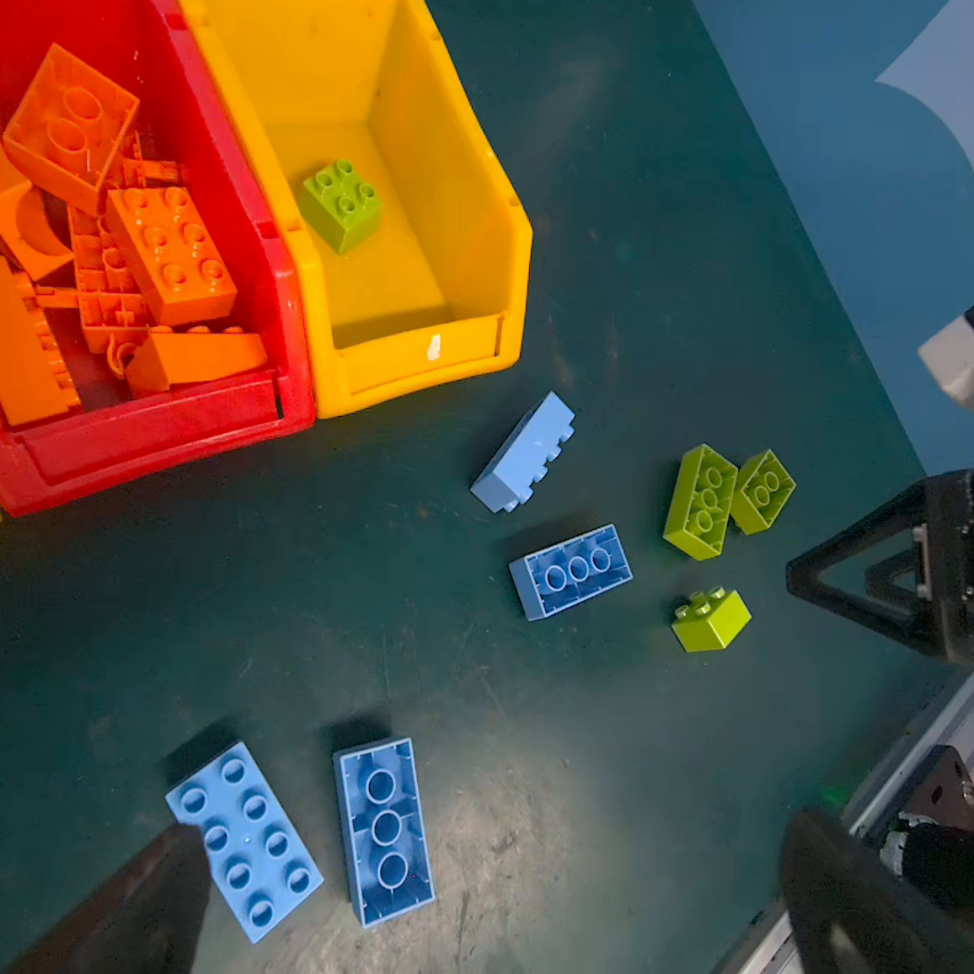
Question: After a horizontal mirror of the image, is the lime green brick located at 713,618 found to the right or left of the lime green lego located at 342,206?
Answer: left

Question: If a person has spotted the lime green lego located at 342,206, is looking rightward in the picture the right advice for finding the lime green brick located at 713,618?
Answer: yes

